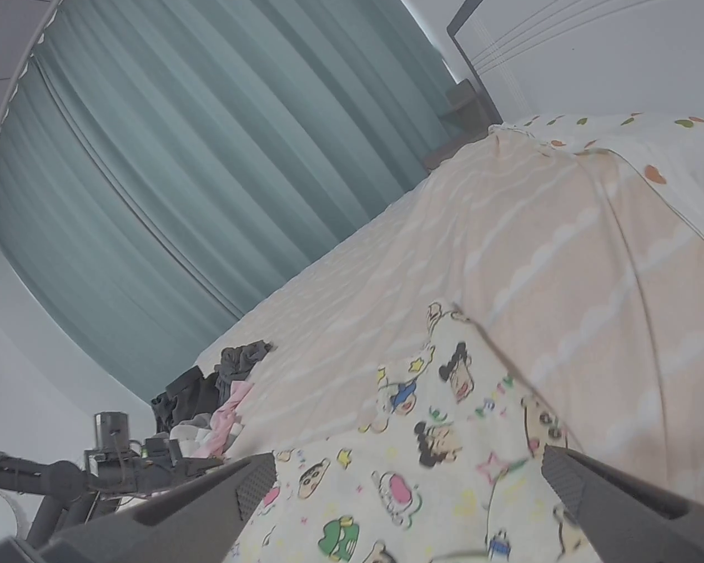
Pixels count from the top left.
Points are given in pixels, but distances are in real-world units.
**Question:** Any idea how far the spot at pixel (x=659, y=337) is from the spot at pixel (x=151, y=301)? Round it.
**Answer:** approx. 2.25 meters

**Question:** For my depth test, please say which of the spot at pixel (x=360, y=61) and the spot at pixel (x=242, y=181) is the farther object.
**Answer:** the spot at pixel (x=242, y=181)

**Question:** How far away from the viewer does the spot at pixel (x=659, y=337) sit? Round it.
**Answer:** approx. 0.13 meters

